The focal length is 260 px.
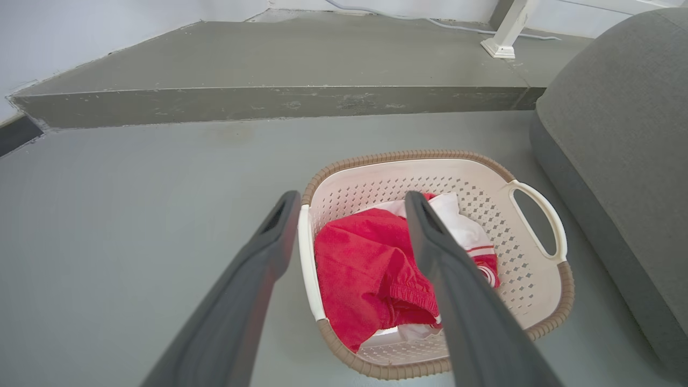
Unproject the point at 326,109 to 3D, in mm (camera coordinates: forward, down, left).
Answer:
(545, -157, 35)

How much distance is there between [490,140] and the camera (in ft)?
1.938

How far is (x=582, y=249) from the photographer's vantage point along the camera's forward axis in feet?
1.475

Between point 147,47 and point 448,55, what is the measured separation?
26.08 inches

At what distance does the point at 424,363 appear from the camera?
8.61 inches

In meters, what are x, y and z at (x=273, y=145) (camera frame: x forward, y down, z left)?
(0.499, -0.076, 0.132)

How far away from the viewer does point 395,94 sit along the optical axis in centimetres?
55.3

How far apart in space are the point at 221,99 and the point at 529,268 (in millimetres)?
545

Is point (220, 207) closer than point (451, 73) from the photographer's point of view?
Yes

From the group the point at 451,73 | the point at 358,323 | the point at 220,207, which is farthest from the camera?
the point at 451,73

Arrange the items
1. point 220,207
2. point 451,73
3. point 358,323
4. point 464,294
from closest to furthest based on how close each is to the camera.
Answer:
point 464,294
point 358,323
point 220,207
point 451,73

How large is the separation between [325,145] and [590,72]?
17.96 inches

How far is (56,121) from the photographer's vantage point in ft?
1.429

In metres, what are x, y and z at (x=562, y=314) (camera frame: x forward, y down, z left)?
(0.244, 0.125, -0.211)

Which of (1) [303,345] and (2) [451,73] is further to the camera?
(2) [451,73]

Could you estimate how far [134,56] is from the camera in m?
0.478

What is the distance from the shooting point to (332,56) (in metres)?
0.567

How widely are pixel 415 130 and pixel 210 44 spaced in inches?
18.35

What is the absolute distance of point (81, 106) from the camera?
0.425 metres

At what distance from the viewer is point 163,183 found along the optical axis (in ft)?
1.396

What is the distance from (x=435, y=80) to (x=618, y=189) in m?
0.368

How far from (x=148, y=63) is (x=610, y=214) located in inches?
32.13

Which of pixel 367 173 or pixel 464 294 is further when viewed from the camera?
pixel 367 173
